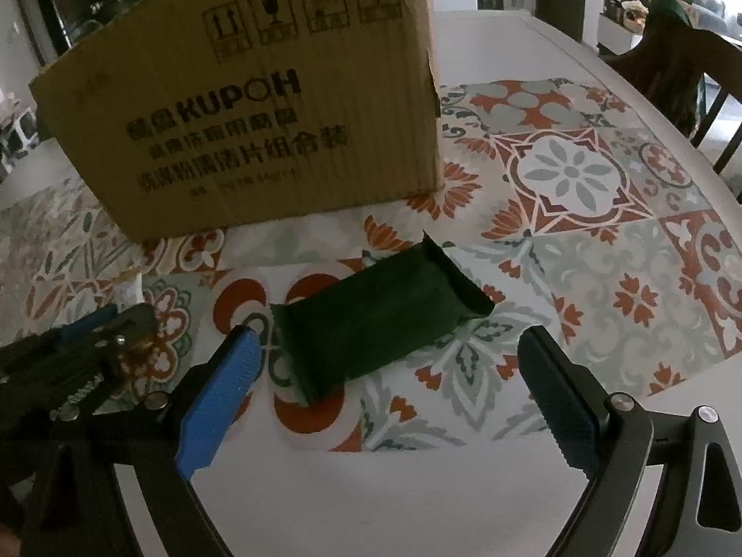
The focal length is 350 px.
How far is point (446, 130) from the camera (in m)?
0.250
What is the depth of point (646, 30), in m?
0.365
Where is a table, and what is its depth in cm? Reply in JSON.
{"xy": [497, 506], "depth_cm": 9.4}
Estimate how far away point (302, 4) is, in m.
0.113
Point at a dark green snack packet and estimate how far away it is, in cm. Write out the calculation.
Position in the image: (379, 320)
Edge pixels: (285, 359), (461, 270)
Apparent size = √((461 − 285)² + (359 − 270)²) = 197 px
Actual size ≈ 8.7 cm
Distance from the camera = focal length × actual size ÷ apparent size = 350 × 8.7 ÷ 197 = 15.5 cm
